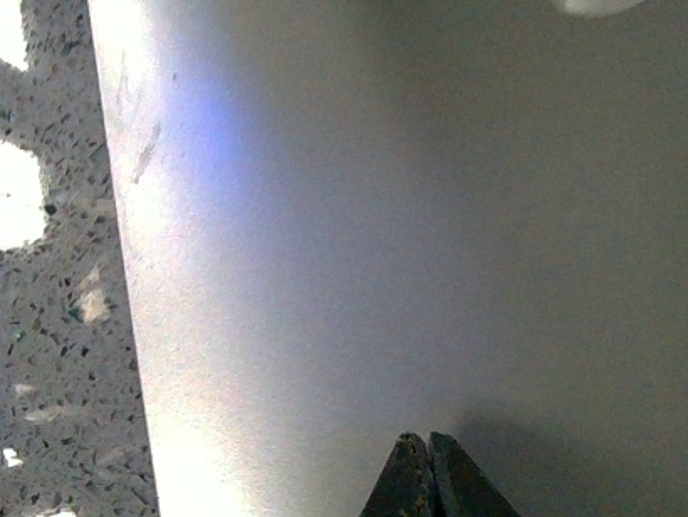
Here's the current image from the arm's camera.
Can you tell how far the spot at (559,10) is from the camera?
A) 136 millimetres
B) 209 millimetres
A) 136 millimetres
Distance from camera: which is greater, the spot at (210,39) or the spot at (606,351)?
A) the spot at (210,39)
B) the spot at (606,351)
A) the spot at (210,39)
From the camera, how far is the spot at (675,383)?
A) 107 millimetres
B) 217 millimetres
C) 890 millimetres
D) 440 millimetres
A) 107 millimetres
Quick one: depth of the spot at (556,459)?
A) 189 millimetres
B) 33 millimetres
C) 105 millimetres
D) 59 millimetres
C) 105 millimetres
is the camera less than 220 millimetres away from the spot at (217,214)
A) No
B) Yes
B) Yes
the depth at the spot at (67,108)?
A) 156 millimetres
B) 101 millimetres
A) 156 millimetres
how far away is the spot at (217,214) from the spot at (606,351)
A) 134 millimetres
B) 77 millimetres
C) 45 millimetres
B) 77 millimetres
